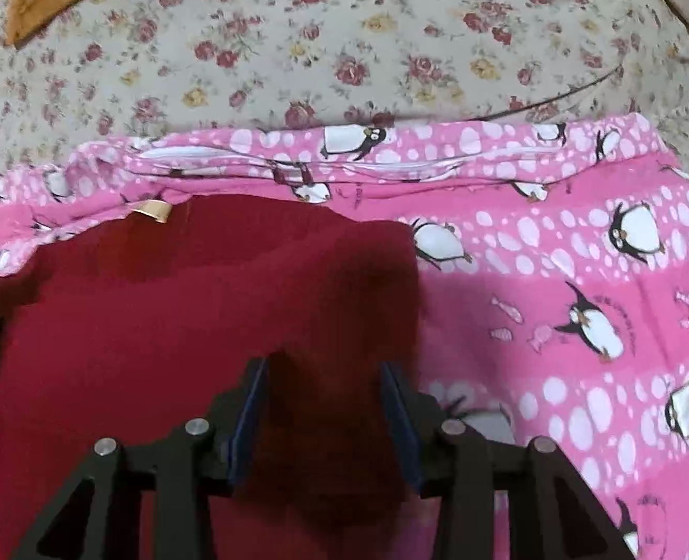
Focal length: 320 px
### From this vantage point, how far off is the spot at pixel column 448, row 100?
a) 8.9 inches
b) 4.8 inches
a) 8.9 inches

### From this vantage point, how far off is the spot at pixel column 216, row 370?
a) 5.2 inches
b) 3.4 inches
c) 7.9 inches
a) 5.2 inches

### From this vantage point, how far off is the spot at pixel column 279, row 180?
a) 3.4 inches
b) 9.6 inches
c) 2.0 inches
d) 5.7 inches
b) 9.6 inches

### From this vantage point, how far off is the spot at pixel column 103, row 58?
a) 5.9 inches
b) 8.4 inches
b) 8.4 inches

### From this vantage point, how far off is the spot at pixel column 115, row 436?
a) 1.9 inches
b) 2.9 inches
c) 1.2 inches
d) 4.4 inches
d) 4.4 inches

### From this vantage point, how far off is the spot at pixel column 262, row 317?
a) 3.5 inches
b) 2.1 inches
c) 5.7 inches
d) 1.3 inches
c) 5.7 inches

